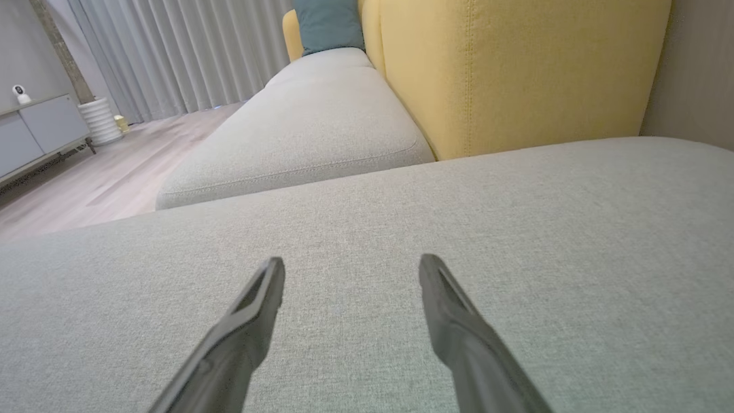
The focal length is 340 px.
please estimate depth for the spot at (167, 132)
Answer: around 290.1 centimeters
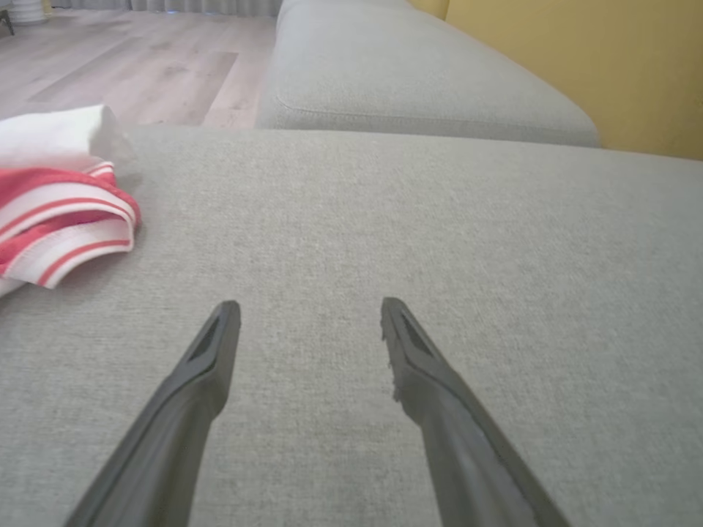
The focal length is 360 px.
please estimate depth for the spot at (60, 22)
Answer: around 232.9 centimeters
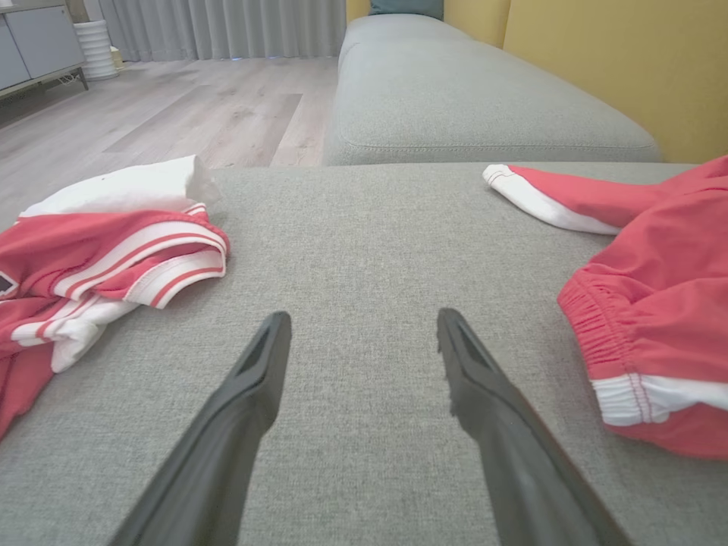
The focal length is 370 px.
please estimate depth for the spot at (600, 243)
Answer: around 26.5 centimeters
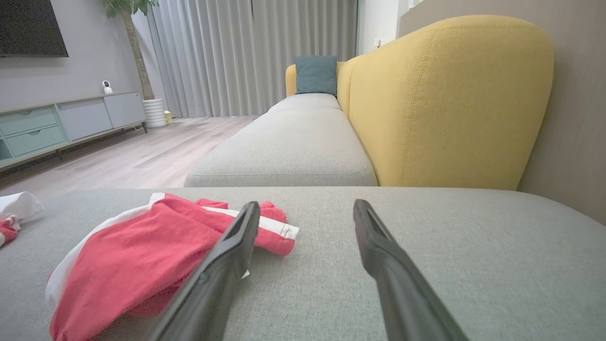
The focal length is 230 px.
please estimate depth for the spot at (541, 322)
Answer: around 18.5 centimeters
